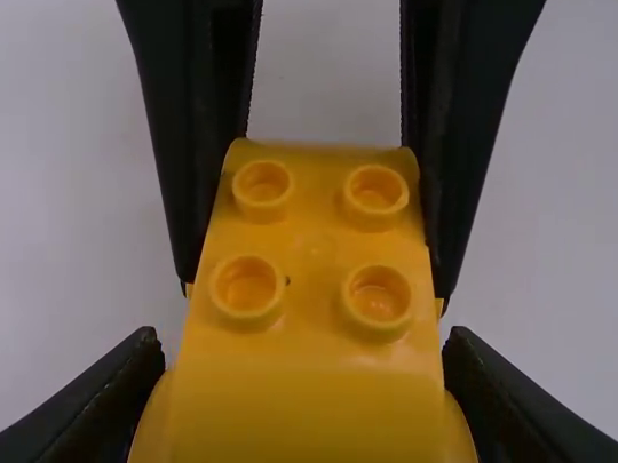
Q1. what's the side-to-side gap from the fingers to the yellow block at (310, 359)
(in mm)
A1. right by 2mm

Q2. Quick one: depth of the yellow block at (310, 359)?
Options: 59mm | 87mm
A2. 59mm

